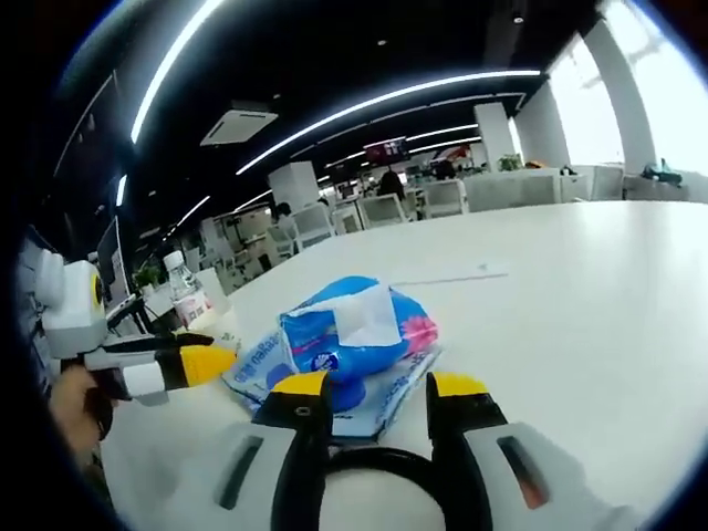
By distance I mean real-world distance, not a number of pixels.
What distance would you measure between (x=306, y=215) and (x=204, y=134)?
2.06m

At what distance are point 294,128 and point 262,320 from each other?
4168 mm

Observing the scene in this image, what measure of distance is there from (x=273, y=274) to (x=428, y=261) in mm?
544

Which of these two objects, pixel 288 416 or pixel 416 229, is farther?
pixel 416 229

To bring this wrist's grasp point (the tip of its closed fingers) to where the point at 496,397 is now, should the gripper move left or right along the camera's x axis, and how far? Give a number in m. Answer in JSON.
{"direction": "right", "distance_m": 0.088}

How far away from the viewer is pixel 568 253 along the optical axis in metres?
0.32

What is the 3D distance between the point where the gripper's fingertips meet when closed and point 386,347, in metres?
0.07

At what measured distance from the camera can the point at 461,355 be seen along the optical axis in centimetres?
20.9

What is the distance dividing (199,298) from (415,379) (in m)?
0.29

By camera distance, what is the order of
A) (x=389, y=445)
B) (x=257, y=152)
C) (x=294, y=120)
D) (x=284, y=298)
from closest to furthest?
(x=389, y=445) → (x=284, y=298) → (x=294, y=120) → (x=257, y=152)

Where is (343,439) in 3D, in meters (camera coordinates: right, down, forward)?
(-0.021, 0.126, 0.139)

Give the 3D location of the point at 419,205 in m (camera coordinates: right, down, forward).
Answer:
(0.519, -0.707, 2.450)

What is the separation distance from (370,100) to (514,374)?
4.07 meters

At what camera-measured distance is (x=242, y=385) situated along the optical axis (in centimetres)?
21.0

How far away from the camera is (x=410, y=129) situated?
4.60 m

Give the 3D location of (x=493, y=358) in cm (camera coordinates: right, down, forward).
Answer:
(11.6, 8.5, 19.0)

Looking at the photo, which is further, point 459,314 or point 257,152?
point 257,152

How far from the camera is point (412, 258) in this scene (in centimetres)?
53.2

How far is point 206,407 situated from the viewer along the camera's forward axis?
0.650 ft

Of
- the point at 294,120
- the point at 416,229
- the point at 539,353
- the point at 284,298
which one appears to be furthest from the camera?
the point at 294,120

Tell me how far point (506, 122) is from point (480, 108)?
1.901ft

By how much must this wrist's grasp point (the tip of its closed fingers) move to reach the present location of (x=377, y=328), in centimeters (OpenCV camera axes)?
(-0.6, -0.6, 6.8)

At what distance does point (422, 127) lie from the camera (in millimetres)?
4523

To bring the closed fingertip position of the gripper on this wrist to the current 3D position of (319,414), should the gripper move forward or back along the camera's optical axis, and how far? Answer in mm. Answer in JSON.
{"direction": "back", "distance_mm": 55}

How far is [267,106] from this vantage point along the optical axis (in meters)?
2.42

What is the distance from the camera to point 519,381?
0.15m

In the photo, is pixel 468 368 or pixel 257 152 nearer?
pixel 468 368
